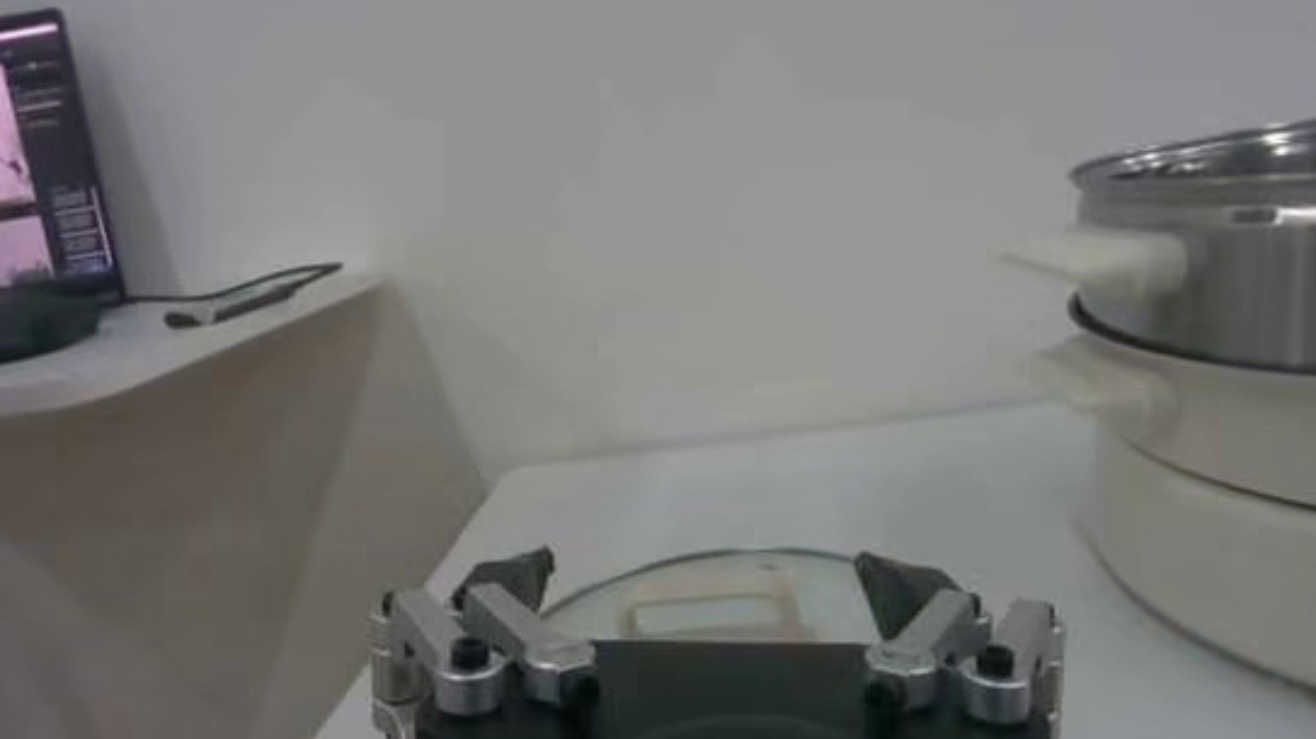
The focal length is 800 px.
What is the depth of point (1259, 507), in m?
0.34
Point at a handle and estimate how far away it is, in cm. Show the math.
Pixel: (1116, 260)
Edges: (1009, 254), (1185, 269)
Size in the image = √((1185 - 1009)² + (269 - 254)²) = 177 px
True size ≈ 8.1 cm
Depth = focal length × true size / size in the image = 800 × 8.1 / 177 = 36.6 cm
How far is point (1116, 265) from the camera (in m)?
0.34
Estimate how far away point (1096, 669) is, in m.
0.38
